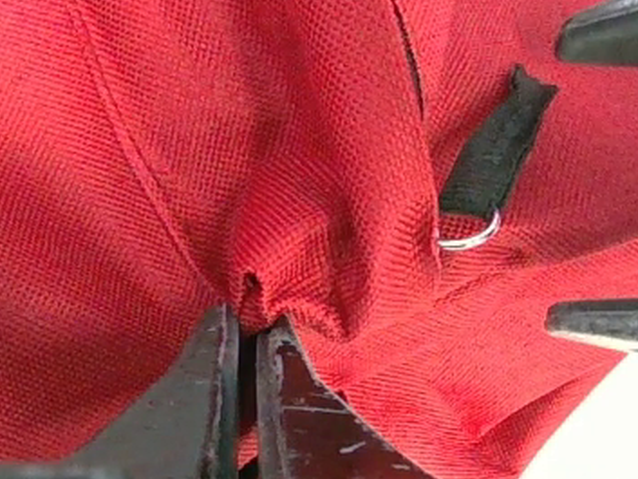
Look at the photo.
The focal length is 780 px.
### Distance of the surface at (521, 422) from the lens?
A) 299 millimetres
B) 190 millimetres
B

### Distance of the surface at (329, 221) from the lens?
A) 70 millimetres
B) 138 millimetres
C) 35 millimetres
D) 18 millimetres
B

### Distance of the surface at (125, 15) from the lens?
A) 35 millimetres
B) 133 millimetres
C) 85 millimetres
D) 55 millimetres
B

### Distance of the surface at (55, 425) from the lens?
A) 131 millimetres
B) 267 millimetres
C) 64 millimetres
D) 31 millimetres
A

### Distance of the surface at (2, 31) from the lens?
A) 127 millimetres
B) 232 millimetres
A

### Distance of the surface at (412, 342) from the lens?
A) 78 millimetres
B) 163 millimetres
B

### If I'm looking through this camera, how far away is the surface at (208, 413)?
A) 93 millimetres
B) 49 millimetres
A

